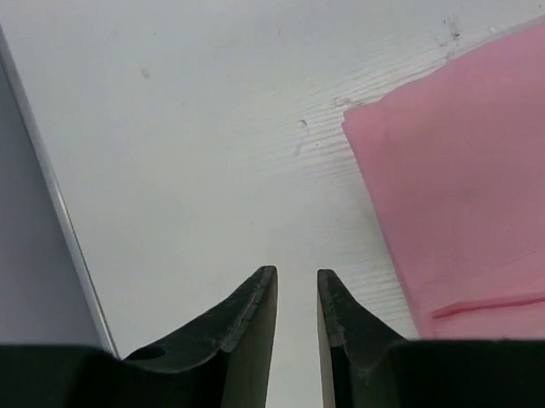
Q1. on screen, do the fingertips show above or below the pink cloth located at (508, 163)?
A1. below

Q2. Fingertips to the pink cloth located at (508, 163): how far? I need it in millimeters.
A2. about 144 millimeters

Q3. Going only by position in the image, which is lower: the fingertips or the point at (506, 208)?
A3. the fingertips

